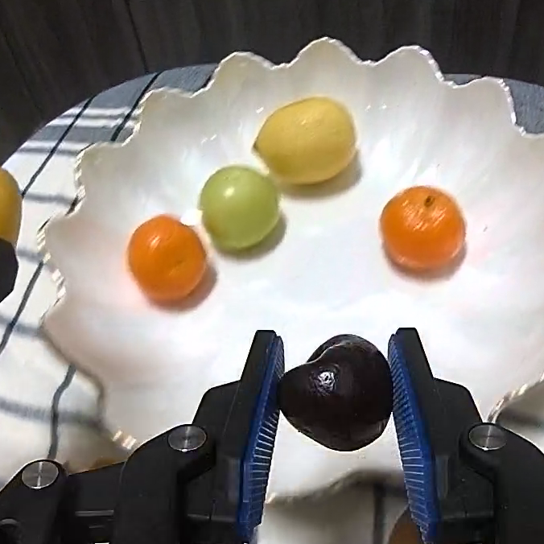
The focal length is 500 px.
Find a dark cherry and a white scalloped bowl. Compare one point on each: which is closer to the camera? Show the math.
Dark cherry: at (337, 399), depth ≈ 10.4 cm
White scalloped bowl: at (494, 323), depth ≈ 24.0 cm
Compare the depths: 10.4 < 24.0
Closer to the camera: dark cherry
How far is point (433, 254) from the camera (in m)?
0.261
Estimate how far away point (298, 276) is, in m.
0.282
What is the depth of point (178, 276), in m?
0.256
